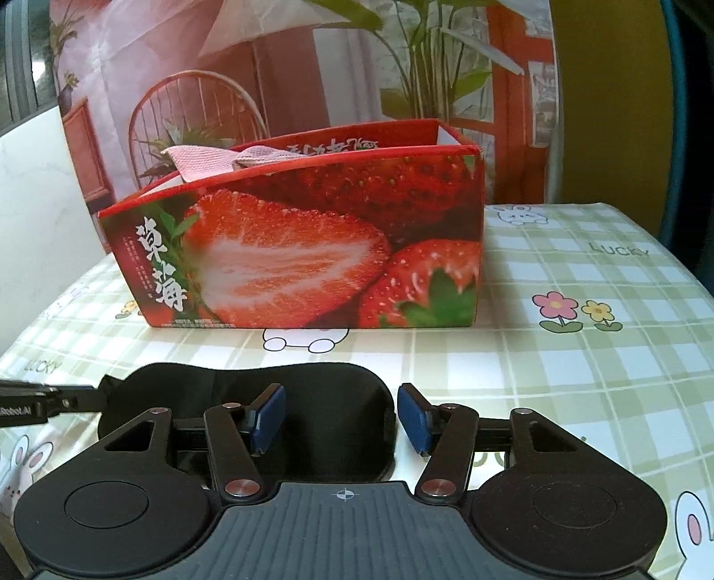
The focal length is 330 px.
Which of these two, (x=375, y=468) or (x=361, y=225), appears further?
(x=361, y=225)

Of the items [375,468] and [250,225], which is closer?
[375,468]

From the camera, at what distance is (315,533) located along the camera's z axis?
4.5cm

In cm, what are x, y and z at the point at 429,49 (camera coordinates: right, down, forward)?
(14.3, -42.0, 39.9)

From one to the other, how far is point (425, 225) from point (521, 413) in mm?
138

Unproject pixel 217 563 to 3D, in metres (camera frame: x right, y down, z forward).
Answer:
(-0.018, 0.038, 0.037)

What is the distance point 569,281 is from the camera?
25.8 cm

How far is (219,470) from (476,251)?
19.1 cm

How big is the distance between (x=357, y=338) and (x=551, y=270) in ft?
0.67

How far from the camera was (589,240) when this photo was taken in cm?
31.5

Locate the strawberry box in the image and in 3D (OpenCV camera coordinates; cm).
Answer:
(311, 249), at (-1.9, -4.1, 22.0)

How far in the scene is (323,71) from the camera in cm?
45.7

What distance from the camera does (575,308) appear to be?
228mm

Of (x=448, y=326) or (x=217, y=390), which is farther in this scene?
(x=448, y=326)

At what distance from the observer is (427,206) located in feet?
0.61

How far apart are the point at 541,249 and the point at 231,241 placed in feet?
1.02

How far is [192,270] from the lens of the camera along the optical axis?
250mm

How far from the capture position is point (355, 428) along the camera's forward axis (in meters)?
0.16

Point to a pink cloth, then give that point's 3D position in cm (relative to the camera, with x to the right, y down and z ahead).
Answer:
(206, 160), at (-16.0, -17.9, 34.6)
